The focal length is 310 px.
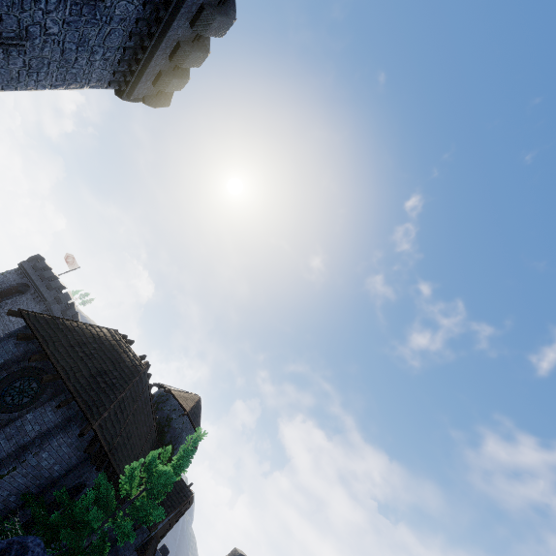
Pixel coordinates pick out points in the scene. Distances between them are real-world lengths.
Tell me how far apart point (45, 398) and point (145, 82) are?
1739 centimetres

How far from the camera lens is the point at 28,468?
36.7 feet

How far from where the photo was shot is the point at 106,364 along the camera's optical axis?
1455cm

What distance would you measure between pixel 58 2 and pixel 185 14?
496 cm

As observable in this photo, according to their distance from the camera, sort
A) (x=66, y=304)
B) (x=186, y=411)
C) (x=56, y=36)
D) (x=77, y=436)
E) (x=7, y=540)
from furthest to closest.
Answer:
1. (x=66, y=304)
2. (x=186, y=411)
3. (x=56, y=36)
4. (x=77, y=436)
5. (x=7, y=540)

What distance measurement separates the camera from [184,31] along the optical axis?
596 inches

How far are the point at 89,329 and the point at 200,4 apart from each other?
16.2 meters

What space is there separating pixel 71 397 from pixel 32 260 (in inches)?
1930

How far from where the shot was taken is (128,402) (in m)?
14.8

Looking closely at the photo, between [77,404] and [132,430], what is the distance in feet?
17.9

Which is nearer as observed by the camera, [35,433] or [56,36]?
[35,433]

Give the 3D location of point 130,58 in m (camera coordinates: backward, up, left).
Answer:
(-16.36, 11.54, 7.82)

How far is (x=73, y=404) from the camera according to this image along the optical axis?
1232 cm

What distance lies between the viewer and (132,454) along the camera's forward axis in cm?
1777

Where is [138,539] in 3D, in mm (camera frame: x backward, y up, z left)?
(-18711, -15888, 8534)

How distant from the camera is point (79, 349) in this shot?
14439 mm

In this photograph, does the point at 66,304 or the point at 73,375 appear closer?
the point at 73,375

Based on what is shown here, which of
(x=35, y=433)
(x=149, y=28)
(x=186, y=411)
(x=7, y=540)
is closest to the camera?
(x=7, y=540)

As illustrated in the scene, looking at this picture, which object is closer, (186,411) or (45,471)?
(45,471)

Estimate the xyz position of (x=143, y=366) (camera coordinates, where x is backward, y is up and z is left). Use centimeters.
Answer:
(-1583, -457, 690)

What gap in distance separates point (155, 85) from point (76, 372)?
1634 centimetres

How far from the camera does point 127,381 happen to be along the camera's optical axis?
14419mm

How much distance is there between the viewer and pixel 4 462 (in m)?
10.7
